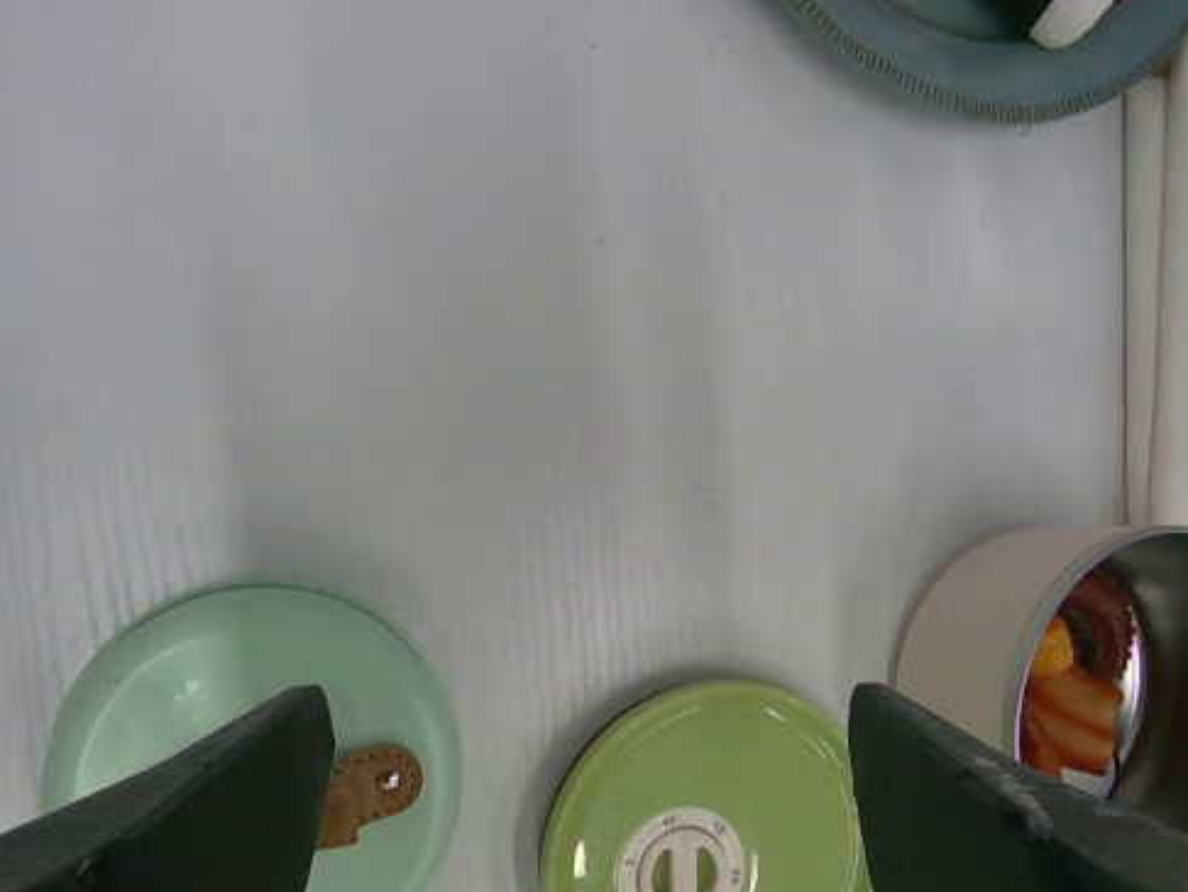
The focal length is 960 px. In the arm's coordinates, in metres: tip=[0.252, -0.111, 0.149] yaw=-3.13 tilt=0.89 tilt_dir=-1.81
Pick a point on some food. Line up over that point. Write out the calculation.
Food: at (1086, 643)
Going straight down, the gripper lands at: (453, 635)
Offset right in the image ≈ 0.217 m
Offset up in the image ≈ -0.009 m
Image right, in the arm's axes = (cos(yaw), sin(yaw)) = (cos(-3.13), sin(-3.13)) = (-1.000, -0.012)
Image up, in the arm's axes = (-sin(yaw), cos(yaw)) = (0.012, -1.000)
Move = offset right * image right + offset up * image up = 0.217 * (-1.000, -0.012) + (-0.009) * (0.012, -1.000) = (-0.217, 0.006) m
New position = tip + move = (0.252, -0.111) + (-0.217, 0.006) = (0.035, -0.105) m
Distance to move = sqrt((-0.217)^2 + 0.006^2) = 0.217 m
Lined up to begin with (within 0.02 m)? 0.217 >= 0.02, so no
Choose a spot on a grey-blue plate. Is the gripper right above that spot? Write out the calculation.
Grey-blue plate: at (944, 45)
Going straight down, the gripper lands at: (453, 635)
Offset right in the image ≈ 0.153 m
Offset up in the image ≈ 0.183 m
Image right, in the arm's axes = (cos(yaw), sin(yaw)) = (cos(-3.13), sin(-3.13)) = (-1.000, -0.012)
Image up, in the arm's axes = (-sin(yaw), cos(yaw)) = (0.012, -1.000)
Move = offset right * image right + offset up * image up = 0.153 * (-1.000, -0.012) + 0.183 * (0.012, -1.000) = (-0.151, -0.185) m
New position = tip + move = (0.252, -0.111) + (-0.151, -0.185) = (0.101, -0.296) m
Distance to move = sqrt((-0.151)^2 + (-0.185)^2) = 0.239 m
Lined up (within 0.02 m)? 0.239 >= 0.02, so no
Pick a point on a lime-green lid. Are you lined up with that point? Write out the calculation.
Lime-green lid: at (700, 856)
Going straight down, the gripper lands at: (453, 635)
Offset right in the image ≈ 0.075 m
Offset up in the image ≈ -0.071 m
Image right, in the arm's axes = (cos(yaw), sin(yaw)) = (cos(-3.13), sin(-3.13)) = (-1.000, -0.012)
Image up, in the arm's axes = (-sin(yaw), cos(yaw)) = (0.012, -1.000)
Move = offset right * image right + offset up * image up = 0.075 * (-1.000, -0.012) + (-0.071) * (0.012, -1.000) = (-0.076, 0.070) m
New position = tip + move = (0.252, -0.111) + (-0.076, 0.070) = (0.176, -0.041) m
Distance to move = sqrt((-0.076)^2 + 0.070^2) = 0.103 m
Lined up (within 0.02 m)? 0.103 >= 0.02, so no
